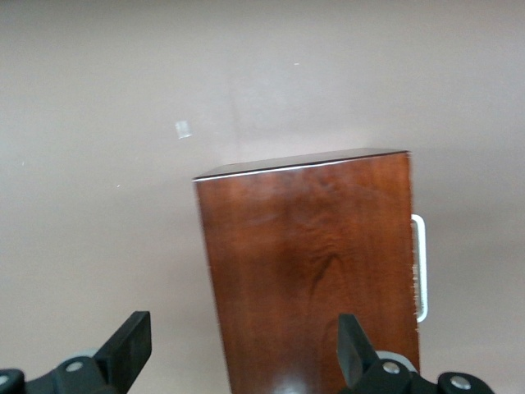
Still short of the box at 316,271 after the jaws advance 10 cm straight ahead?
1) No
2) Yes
2) Yes

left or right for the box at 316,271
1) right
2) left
1) right

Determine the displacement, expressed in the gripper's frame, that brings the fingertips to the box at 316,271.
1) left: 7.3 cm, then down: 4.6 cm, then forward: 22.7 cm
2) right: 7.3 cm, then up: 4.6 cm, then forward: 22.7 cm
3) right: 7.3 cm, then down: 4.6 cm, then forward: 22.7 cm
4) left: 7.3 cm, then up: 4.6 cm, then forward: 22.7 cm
3) right: 7.3 cm, then down: 4.6 cm, then forward: 22.7 cm

